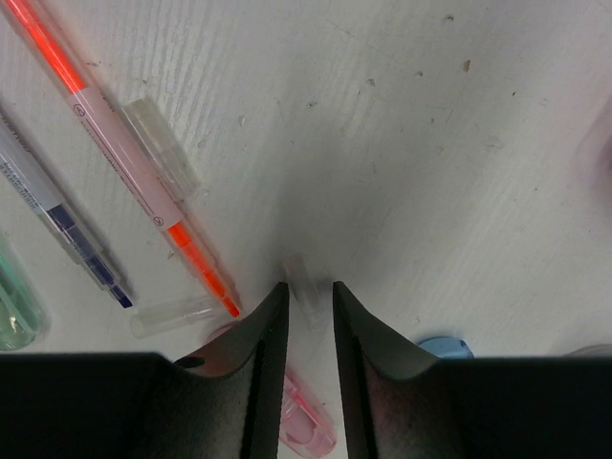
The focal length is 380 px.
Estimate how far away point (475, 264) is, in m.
0.15
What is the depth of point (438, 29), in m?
0.12
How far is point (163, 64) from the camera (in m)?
0.11
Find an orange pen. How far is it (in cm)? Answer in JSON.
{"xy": [29, 18], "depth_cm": 10.3}
